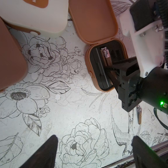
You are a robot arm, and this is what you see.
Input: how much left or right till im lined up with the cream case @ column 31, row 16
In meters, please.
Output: Left by 0.103 meters.
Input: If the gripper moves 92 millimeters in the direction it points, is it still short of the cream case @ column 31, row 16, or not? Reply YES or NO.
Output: YES.
